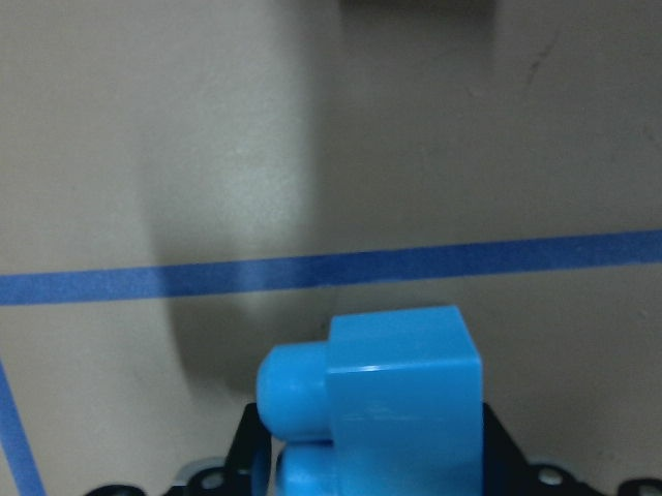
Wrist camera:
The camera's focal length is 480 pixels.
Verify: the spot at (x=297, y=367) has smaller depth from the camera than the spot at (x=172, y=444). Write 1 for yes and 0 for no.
1
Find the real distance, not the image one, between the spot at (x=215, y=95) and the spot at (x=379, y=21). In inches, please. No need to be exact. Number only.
2
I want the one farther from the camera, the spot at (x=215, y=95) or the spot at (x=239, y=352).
spot at (x=239, y=352)
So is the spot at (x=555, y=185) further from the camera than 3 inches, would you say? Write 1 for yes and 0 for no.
1
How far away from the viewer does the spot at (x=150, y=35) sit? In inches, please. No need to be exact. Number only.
5
